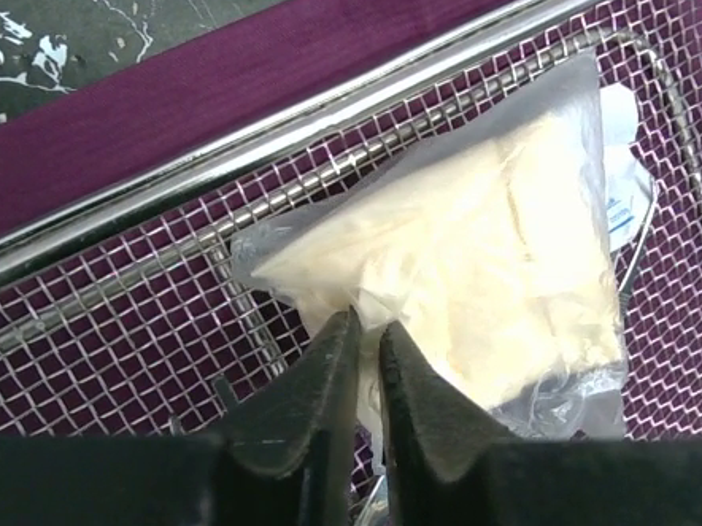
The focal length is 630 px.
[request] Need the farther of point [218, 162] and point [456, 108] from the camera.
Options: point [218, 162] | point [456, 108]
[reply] point [456, 108]
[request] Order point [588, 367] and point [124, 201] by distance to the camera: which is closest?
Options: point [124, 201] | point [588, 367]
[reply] point [124, 201]
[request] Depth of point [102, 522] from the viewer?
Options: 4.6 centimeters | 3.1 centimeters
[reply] 3.1 centimeters
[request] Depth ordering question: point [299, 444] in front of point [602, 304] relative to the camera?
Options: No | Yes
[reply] Yes
